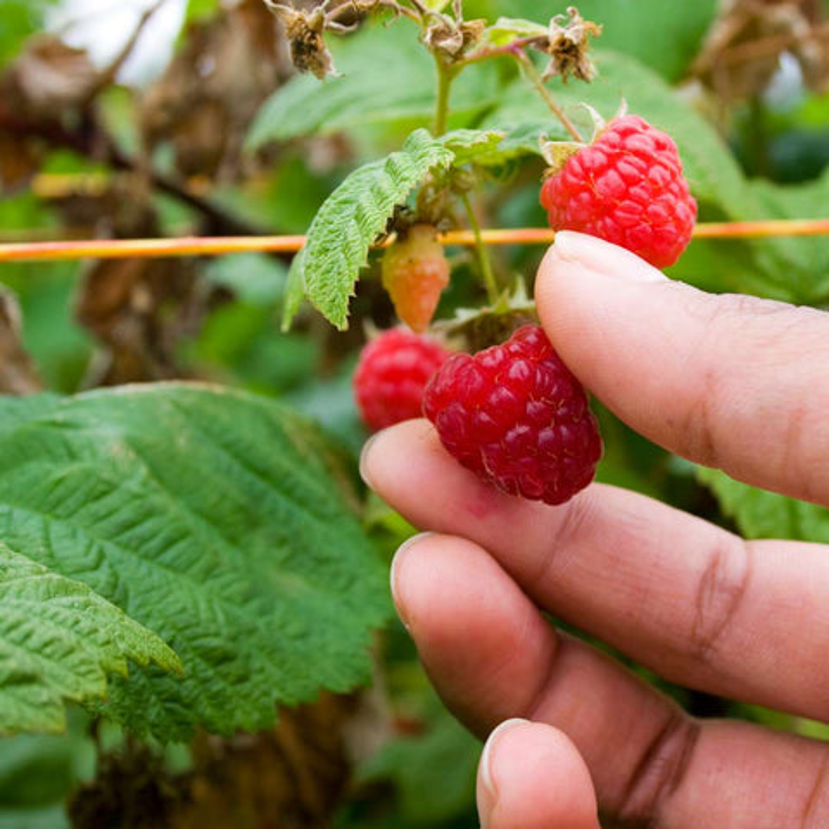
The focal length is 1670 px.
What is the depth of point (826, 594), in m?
0.227
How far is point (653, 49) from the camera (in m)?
0.304
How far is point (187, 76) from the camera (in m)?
0.354
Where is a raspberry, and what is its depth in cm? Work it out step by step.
Pixel: (517, 418)
Edge pixels: (449, 358), (589, 480)
Apparent size = √((589 - 449)² + (480 - 358)²) = 186 px
Physical size ≈ 2.3 cm
Depth = focal length · physical size / apparent size = 1670 · 2.3 / 186 = 20.7 cm
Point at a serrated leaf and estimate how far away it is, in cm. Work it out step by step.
Pixel: (372, 90)
Edge pixels: (258, 113), (496, 68)
Apparent size = √((496 - 258)² + (113 - 68)²) = 242 px
Physical size ≈ 4.0 cm
Depth = focal length · physical size / apparent size = 1670 · 4.0 / 242 = 27.6 cm
